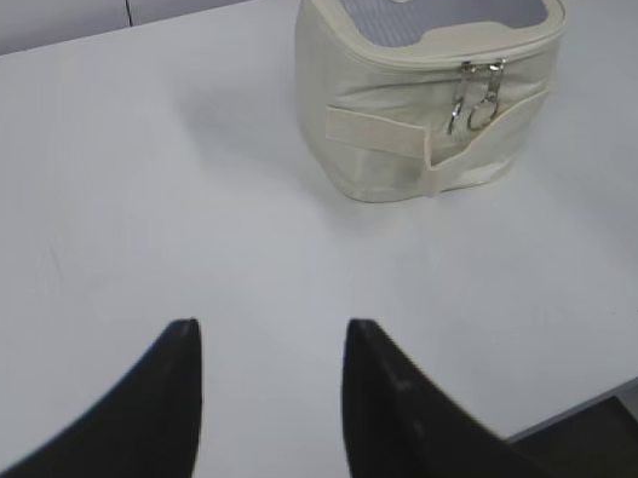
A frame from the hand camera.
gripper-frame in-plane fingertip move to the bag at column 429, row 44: right by 110 millimetres, then up by 29 millimetres
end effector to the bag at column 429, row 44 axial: 314 millimetres
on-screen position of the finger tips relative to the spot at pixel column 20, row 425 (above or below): above
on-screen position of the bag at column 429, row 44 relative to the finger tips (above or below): above
